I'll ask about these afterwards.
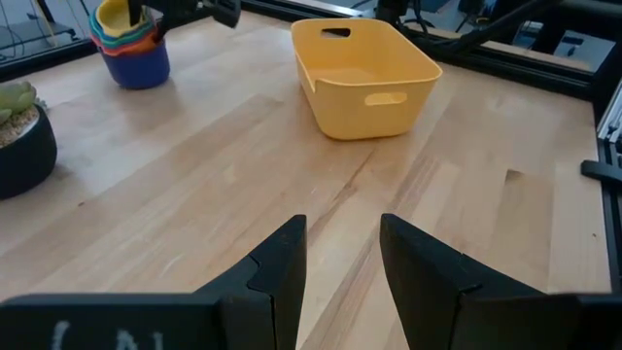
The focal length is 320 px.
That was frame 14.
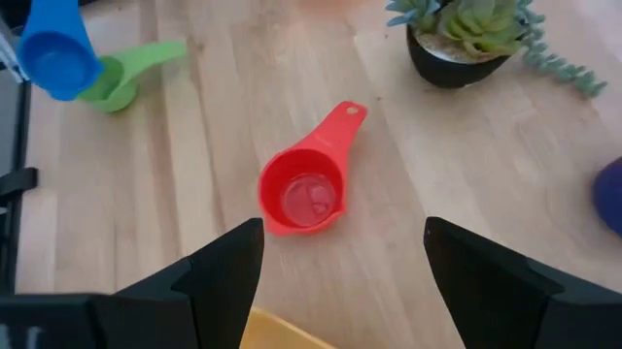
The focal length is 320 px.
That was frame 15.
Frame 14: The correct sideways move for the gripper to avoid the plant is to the right.
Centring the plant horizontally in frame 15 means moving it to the left.
